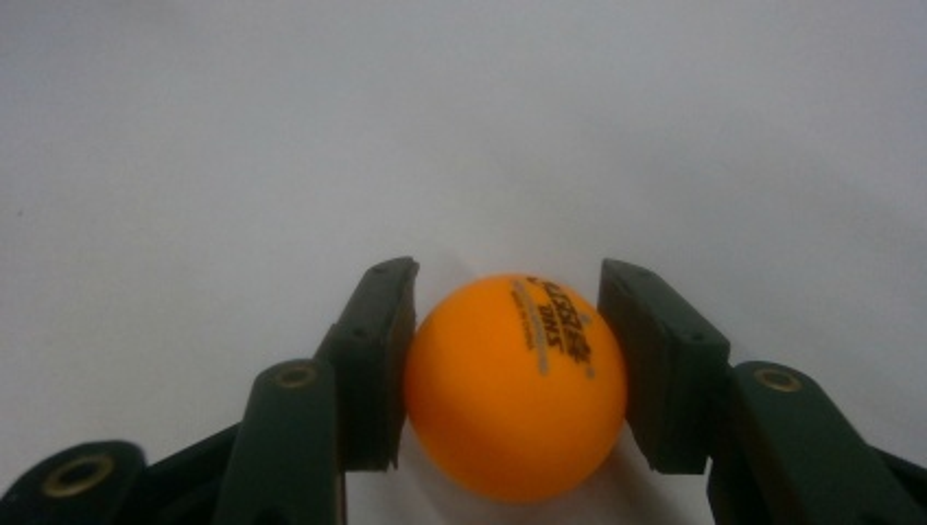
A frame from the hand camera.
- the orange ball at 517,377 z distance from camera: 2.4 inches
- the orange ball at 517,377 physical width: 1.2 inches
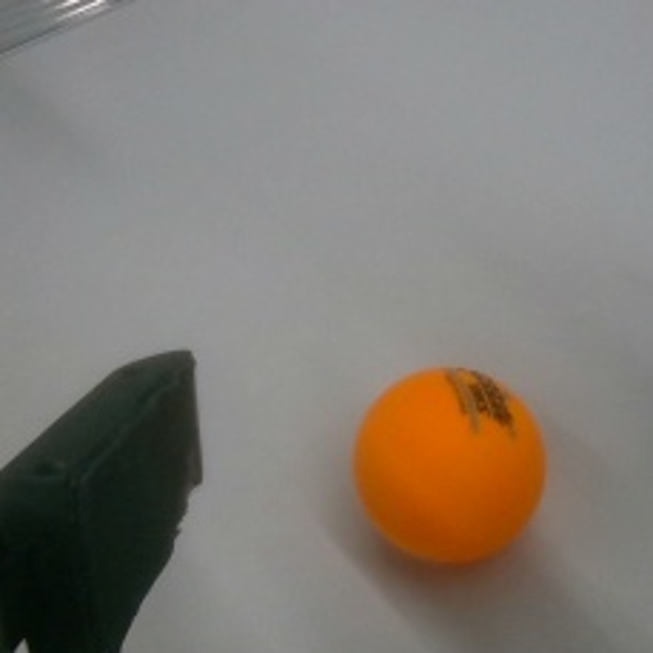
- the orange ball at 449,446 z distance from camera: 4.5 inches
